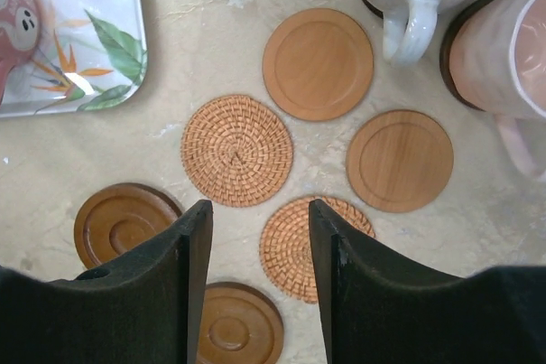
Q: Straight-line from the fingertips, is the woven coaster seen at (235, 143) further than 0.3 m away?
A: nope
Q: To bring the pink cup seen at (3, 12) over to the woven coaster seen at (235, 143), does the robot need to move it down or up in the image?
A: down
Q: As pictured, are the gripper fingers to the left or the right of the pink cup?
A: right
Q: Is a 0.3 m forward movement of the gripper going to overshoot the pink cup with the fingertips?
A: yep
